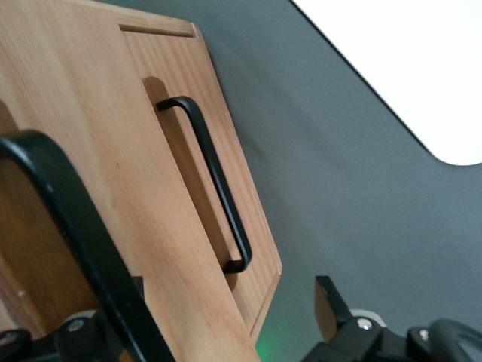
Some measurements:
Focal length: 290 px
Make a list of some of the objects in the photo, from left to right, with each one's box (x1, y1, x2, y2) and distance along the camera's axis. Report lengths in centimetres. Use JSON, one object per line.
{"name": "wooden cabinet", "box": [0, 0, 281, 361], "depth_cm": 15.2}
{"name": "white panel", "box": [294, 0, 482, 165], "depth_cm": 26.7}

